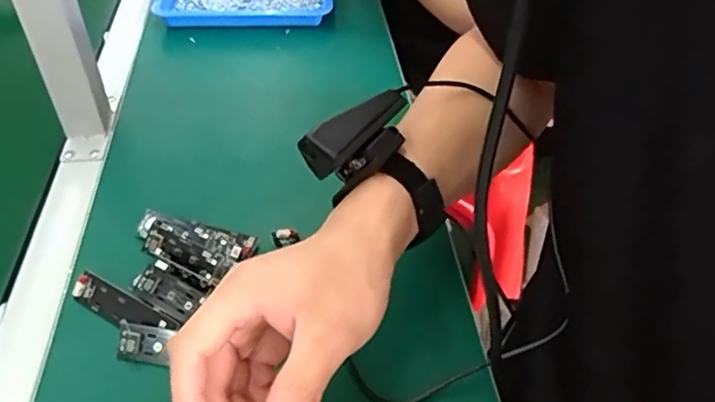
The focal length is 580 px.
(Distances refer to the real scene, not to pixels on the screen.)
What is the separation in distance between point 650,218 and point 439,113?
16.4cm

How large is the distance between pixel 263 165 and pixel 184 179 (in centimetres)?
7.6

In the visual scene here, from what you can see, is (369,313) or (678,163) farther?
(369,313)

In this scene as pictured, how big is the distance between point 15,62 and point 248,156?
4.540 feet

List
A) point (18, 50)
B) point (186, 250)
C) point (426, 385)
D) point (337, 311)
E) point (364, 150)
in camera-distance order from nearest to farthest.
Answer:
point (337, 311), point (364, 150), point (426, 385), point (186, 250), point (18, 50)

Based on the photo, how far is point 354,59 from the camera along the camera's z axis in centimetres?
65.3

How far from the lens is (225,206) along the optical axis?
0.52 metres

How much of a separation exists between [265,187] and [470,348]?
9.56 inches

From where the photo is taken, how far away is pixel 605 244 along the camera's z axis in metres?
0.31

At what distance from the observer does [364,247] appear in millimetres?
310

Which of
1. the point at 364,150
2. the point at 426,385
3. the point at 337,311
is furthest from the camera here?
the point at 426,385

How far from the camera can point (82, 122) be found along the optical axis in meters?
0.53

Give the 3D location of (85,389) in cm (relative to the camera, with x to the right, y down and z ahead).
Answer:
(-17.9, 12.3, 37.4)

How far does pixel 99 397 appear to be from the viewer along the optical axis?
0.37 meters

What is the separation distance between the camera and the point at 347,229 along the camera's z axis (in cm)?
32.1

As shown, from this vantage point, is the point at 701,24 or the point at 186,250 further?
the point at 186,250

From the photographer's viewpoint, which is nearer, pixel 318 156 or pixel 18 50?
pixel 318 156

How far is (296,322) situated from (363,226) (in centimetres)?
6.9

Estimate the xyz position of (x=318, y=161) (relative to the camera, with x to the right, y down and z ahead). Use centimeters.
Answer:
(-2.4, -2.4, 35.0)

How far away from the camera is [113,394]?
0.38m

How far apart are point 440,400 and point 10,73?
64.76 inches

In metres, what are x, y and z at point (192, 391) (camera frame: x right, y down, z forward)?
(-0.074, 0.085, 0.260)

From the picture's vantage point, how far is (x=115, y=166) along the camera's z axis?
514 mm
